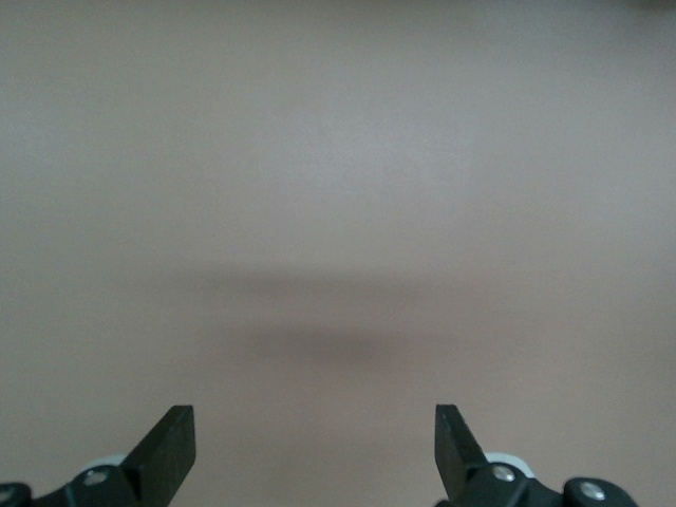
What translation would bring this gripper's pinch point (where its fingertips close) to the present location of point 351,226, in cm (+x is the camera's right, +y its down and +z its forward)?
(2.3, -10.2, 35.8)

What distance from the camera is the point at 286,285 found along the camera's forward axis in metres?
0.531

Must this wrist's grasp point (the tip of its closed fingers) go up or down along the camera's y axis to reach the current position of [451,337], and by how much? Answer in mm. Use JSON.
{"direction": "down", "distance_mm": 43}

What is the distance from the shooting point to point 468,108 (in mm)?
505

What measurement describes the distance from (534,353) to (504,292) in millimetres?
95

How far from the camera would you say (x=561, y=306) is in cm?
53.6

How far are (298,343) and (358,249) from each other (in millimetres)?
147

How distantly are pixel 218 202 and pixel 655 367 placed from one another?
0.619 m

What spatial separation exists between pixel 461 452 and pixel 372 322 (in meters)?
0.422

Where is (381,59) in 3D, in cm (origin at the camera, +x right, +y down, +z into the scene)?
(4.9, -24.2, 49.7)

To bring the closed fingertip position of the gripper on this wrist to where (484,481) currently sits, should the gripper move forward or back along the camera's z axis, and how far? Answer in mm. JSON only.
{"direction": "back", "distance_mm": 63}

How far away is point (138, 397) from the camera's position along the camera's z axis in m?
0.548

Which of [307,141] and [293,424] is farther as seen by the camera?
[293,424]

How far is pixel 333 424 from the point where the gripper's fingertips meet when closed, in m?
0.422

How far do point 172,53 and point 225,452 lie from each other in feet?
1.715

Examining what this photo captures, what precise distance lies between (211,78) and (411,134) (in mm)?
255

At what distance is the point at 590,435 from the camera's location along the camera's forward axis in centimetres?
55.8

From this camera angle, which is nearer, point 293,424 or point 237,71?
point 237,71

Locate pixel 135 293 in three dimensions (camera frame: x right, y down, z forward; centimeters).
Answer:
(-26.8, 4.6, 53.2)

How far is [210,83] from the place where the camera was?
19.70 inches

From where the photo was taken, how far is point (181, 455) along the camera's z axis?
139mm

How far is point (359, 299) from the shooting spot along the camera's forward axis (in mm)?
533

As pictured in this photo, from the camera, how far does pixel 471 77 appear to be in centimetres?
50.0

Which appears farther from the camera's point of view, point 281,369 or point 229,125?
point 281,369

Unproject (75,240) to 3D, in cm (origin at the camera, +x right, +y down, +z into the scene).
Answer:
(-34.3, -2.3, 52.3)
